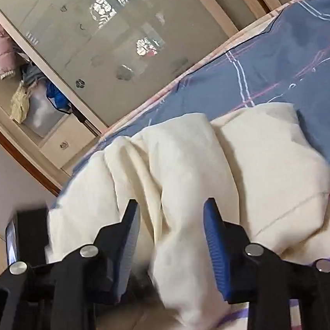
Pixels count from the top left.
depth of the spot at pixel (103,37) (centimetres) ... 91.0
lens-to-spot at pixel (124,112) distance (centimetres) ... 113.1
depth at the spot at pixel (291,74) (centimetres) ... 37.8
